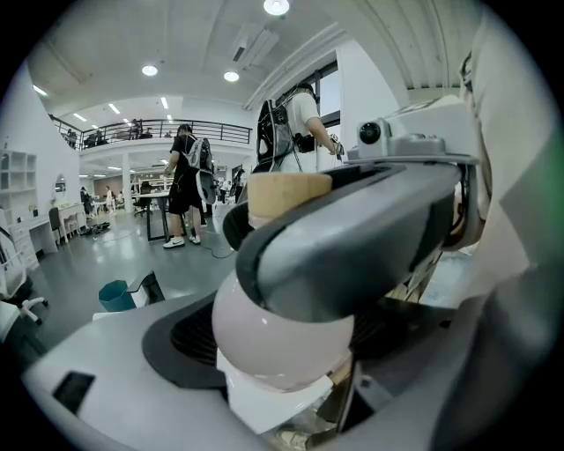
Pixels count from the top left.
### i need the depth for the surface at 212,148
roughly 4.81 metres

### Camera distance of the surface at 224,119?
roughly 4.79 metres

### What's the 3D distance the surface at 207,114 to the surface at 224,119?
roughly 0.78 metres

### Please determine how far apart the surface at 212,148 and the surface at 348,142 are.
roughly 5.19 metres

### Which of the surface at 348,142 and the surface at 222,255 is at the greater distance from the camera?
the surface at 348,142

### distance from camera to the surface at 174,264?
roughly 1.28 metres

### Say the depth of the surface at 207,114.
roughly 4.33 metres

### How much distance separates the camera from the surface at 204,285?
roughly 1.07 metres

